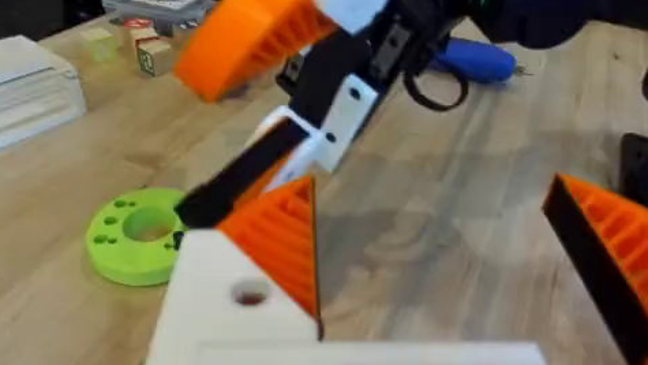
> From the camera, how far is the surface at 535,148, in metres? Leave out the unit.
0.521
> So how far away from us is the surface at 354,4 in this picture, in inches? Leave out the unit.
7.4
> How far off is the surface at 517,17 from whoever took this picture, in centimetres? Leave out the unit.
28.9
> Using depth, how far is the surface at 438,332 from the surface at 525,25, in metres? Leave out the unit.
0.203
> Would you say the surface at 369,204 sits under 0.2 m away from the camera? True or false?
False
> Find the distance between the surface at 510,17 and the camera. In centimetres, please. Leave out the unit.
28.8
